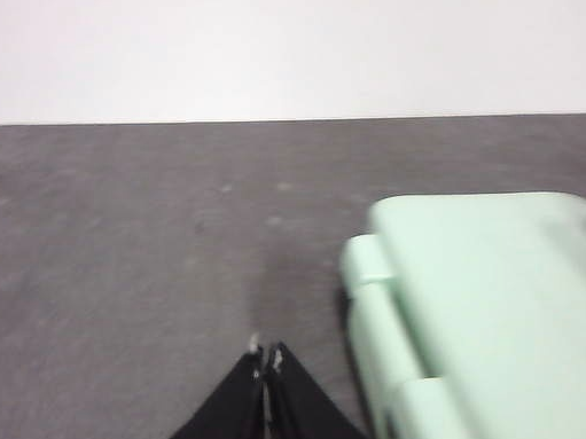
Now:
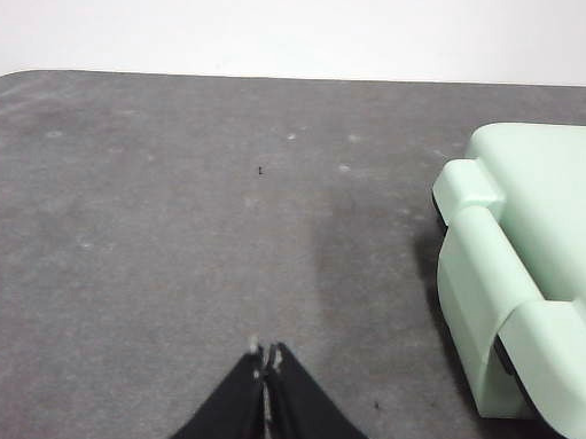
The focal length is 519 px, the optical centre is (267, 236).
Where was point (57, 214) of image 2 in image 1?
[11, 291]
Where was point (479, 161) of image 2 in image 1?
[377, 236]
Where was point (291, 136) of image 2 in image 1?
[226, 188]
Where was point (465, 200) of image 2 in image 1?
[363, 277]
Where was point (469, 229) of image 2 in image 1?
[366, 306]
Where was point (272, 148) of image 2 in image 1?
[209, 203]
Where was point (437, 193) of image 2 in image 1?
[342, 265]
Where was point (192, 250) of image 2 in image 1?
[139, 319]
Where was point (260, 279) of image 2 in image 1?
[202, 343]
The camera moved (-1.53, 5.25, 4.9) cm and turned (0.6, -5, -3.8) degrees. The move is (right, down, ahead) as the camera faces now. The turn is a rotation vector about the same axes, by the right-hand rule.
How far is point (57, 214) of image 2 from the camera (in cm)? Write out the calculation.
Match in image 1: (11, 291)
Lens distortion: small
Without the rotation = (11, 291) rotated by (-0.6, 5, 3.8) degrees = (62, 279)
Shift in y = 279 - 214 = 65 px
Pixels from centre = 279 - 236 = 43 px
Depth = (focal length · move down - pixels from centre · move ahead) / shift = (519 · 5.25 - 43 · 4.9) / 65 = (2724.75 - 210.7) / 65 = 2514.05 / 65 = 38.7 cm
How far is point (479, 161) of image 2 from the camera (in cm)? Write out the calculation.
Match in image 1: (377, 236)
Lens distortion: small
Without the rotation = (377, 236) rotated by (-0.6, 5, 3.8) degrees = (425, 250)
Shift in y = 250 - 161 = 89 px
Pixels from centre = 250 - 236 = 14 px
Depth = (focal length · move down - pixels from centre · move ahead) / shift = (519 · 5.25 - 14 · 4.9) / 89 = (2724.75 - 68.6) / 89 = 2656.15 / 89 = 29.8 cm
